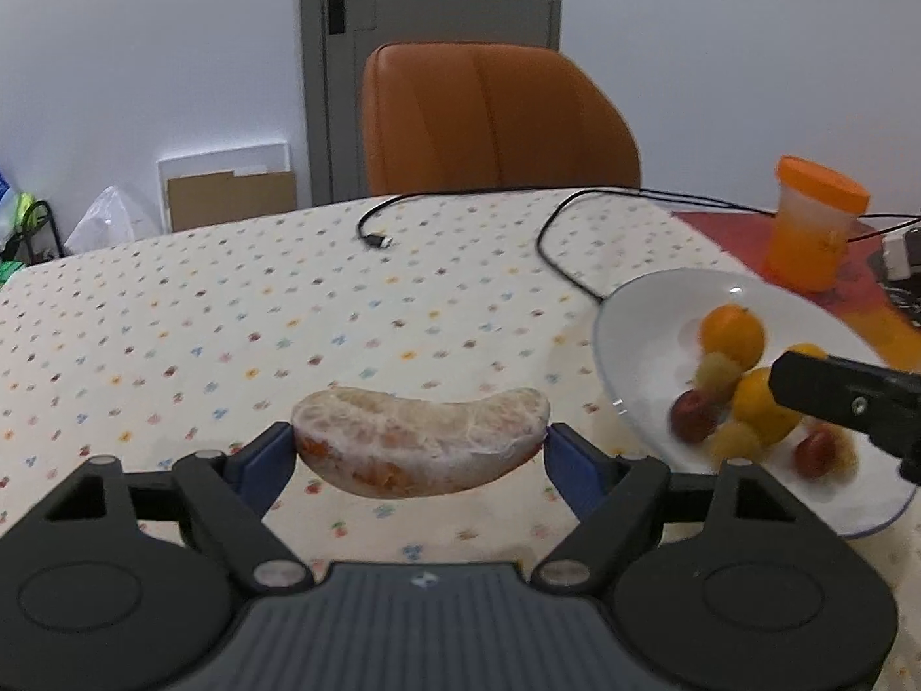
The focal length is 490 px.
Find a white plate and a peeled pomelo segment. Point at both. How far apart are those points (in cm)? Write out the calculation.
White plate: pixel (639, 330), depth ≈ 25.6 cm
Peeled pomelo segment: pixel (419, 438), depth ≈ 12.6 cm
Offset across the image ≈ 12.4 cm
Depth offset = 25.6 − 12.6 = 13.0 cm
Straight-line distance = √(offset across the image² + depth offset²) = √(12.4² + 13.0²) = 18.0 cm
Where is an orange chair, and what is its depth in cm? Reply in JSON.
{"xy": [494, 120], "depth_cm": 65.1}
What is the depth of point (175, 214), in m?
1.476
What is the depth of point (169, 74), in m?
1.287
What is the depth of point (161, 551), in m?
0.059
